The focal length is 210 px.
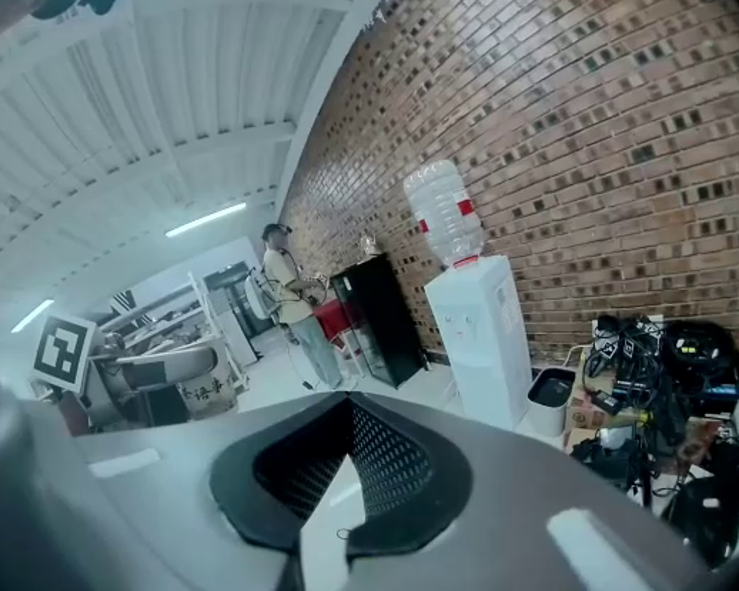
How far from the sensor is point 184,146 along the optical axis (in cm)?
144.9

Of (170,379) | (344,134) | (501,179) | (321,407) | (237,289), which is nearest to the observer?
(321,407)

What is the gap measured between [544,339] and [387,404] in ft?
4.269

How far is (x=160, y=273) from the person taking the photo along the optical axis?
2.979 m

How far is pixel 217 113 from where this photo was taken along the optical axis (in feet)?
4.477

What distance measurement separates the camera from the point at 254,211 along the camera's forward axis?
11.946 ft

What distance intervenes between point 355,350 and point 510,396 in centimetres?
140.3

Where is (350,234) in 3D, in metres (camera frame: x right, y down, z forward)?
(-0.184, -0.593, 2.055)

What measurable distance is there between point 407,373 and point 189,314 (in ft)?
9.934

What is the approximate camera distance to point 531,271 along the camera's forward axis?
926 millimetres

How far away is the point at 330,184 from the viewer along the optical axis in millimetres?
1932

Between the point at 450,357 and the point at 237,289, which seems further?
the point at 237,289

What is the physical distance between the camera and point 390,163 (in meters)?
1.294

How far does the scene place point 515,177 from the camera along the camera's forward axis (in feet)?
2.602

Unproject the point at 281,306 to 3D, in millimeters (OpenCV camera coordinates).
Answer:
(-758, 93, 1775)

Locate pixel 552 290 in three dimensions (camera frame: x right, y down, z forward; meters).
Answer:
(0.874, -0.024, 0.869)

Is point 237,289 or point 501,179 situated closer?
point 501,179

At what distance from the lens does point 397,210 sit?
1.450 m

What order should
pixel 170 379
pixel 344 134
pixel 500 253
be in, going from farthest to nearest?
pixel 344 134, pixel 500 253, pixel 170 379

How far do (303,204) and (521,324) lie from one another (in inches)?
104.09

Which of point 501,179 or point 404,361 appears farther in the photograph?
point 404,361

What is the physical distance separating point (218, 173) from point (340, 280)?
91.52 inches

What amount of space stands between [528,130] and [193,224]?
11.061ft
